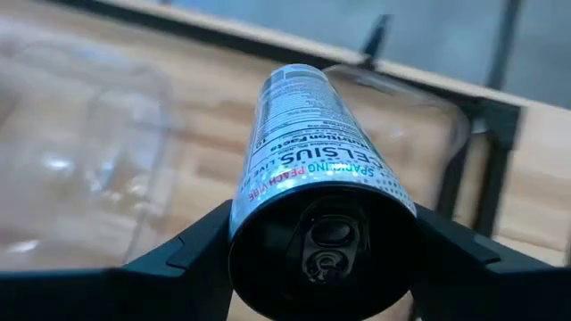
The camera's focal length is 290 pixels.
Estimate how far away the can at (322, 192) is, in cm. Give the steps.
Real size ≈ 4.9 cm
Edges: (236, 190), (407, 194)
Size in pixels = sqrt((407 - 236)^2 + (194 - 190)^2) = 171 px
Depth = focal length * real size / size in pixels = 290 * 4.9 / 171 = 8.3 cm
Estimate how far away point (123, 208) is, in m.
0.396
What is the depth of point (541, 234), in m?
0.388
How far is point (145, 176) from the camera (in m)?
0.399
